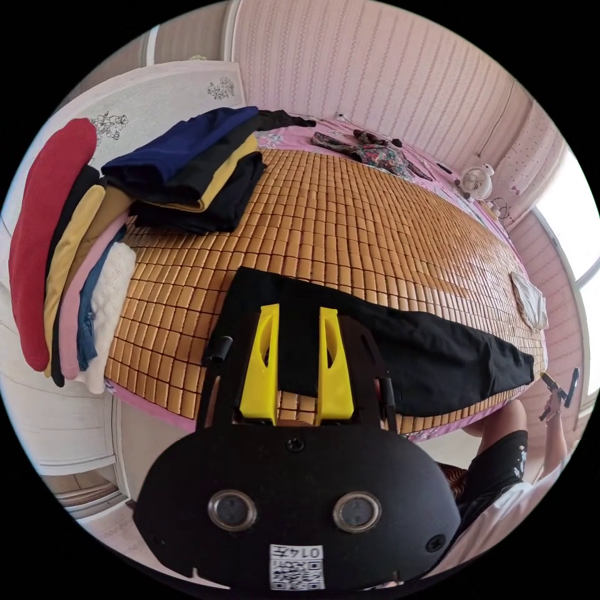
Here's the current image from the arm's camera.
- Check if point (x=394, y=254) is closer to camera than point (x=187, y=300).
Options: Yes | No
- No
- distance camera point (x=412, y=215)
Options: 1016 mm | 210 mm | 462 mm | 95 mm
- 462 mm
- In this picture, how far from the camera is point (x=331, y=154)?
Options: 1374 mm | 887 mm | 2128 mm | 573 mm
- 573 mm
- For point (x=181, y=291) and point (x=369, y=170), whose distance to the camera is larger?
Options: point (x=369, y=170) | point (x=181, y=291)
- point (x=369, y=170)
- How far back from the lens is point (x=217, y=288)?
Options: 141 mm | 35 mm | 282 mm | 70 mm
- 282 mm
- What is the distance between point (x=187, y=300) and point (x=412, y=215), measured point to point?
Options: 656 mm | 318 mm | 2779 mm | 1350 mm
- 656 mm
